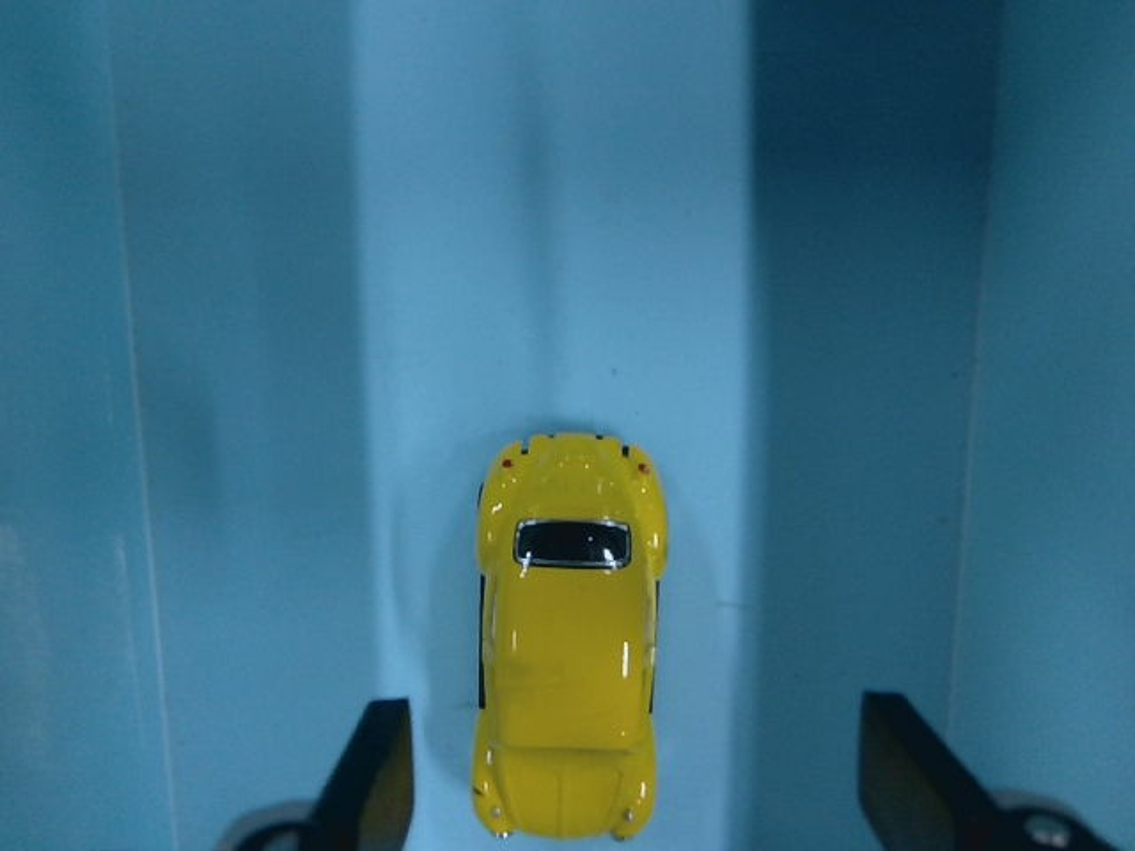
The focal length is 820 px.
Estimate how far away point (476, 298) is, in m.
0.222
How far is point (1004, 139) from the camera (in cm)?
21.6
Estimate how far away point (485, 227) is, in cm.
22.0
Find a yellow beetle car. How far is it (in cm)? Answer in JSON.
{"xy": [570, 504], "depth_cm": 20.2}
